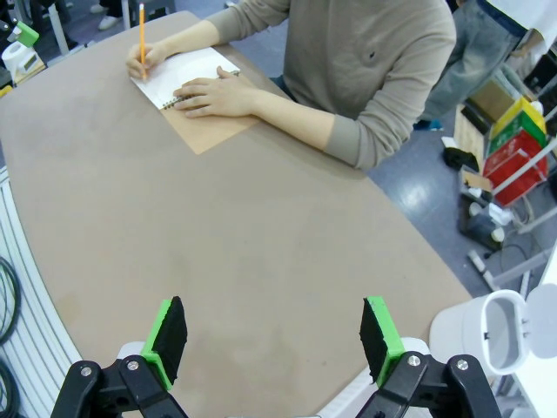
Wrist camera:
The spot at pixel (164, 225) sits 487 mm from the camera.
For the spiral notebook at (178, 71) versus the spot at pixel (272, 290), closer to the camera is the spot at pixel (272, 290).
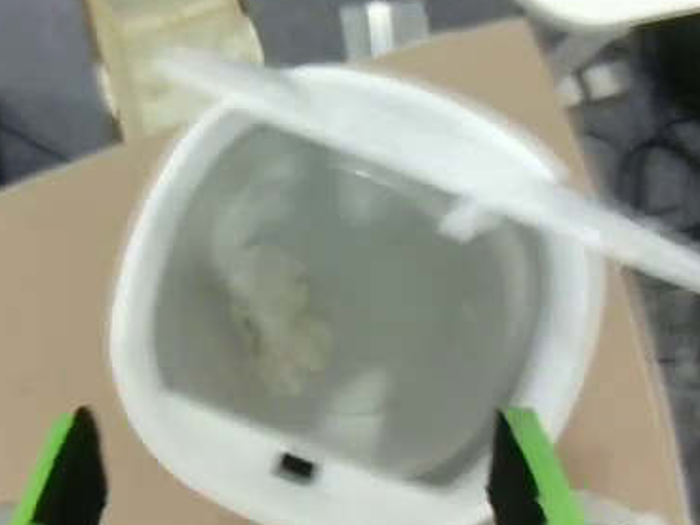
The round white bin at (358, 330) sits 305 mm from the camera.
For the spot at pixel (31, 88) versus the spot at pixel (210, 470), closer to the camera is the spot at pixel (210, 470).
